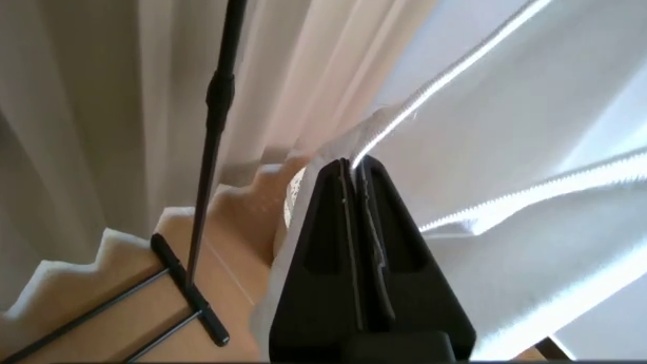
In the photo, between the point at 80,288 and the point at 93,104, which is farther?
the point at 80,288

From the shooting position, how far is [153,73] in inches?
23.65

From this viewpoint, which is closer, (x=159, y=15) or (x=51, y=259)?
(x=159, y=15)

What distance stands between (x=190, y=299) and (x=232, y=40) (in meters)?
0.842

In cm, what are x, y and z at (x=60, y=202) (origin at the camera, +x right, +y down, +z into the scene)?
(-55.1, 4.2, 70.8)

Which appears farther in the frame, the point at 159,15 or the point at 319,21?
the point at 319,21

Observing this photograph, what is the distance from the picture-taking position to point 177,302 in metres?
0.991

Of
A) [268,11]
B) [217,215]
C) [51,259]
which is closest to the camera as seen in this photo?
[268,11]

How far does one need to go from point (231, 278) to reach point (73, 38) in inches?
31.01

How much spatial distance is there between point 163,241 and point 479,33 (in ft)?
3.955

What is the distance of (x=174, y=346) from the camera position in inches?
36.16

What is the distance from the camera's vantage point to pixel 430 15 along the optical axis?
44.99 inches

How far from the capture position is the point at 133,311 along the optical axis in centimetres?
93.9

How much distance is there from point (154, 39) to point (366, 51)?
68.0 centimetres

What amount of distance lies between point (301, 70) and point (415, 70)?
547 mm

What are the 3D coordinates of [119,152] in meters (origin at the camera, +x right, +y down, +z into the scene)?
(-0.432, -0.062, 0.719)

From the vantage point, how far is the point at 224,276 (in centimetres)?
107.7

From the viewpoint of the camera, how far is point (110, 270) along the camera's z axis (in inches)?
38.57

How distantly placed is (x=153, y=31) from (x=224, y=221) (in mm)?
753

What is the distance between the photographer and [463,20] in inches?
43.19

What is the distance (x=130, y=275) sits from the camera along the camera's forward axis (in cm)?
98.9

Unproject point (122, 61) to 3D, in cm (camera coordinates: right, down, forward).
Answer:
(-32.4, -19.4, 54.8)

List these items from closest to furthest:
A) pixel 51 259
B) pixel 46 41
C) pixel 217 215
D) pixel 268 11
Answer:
pixel 46 41
pixel 268 11
pixel 51 259
pixel 217 215
